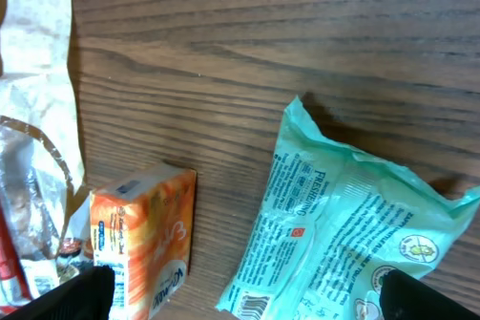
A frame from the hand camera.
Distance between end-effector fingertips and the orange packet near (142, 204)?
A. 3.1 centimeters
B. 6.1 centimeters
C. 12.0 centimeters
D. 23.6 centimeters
B. 6.1 centimeters
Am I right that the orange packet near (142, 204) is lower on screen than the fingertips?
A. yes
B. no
B. no
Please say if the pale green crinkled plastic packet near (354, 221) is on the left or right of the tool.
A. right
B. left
A. right
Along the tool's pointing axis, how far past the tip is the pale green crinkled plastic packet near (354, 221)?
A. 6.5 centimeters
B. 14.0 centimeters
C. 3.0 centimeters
C. 3.0 centimeters
